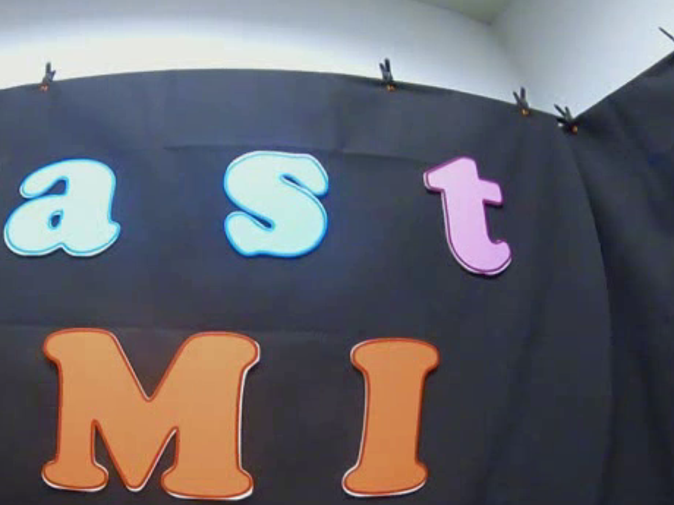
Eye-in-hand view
<question>Estimate the camera's range to the spot at pixel (446, 373).
A: 319 millimetres
B: 510 millimetres
C: 816 millimetres</question>
<answer>C</answer>
<question>Depth reading at the spot at pixel (98, 309)?
A: 718 millimetres
B: 332 millimetres
C: 488 millimetres</question>
<answer>A</answer>
<question>Using depth, how far is the spot at pixel (98, 309) from the spot at pixel (481, 401)?
A: 699 millimetres
B: 464 millimetres</question>
<answer>A</answer>
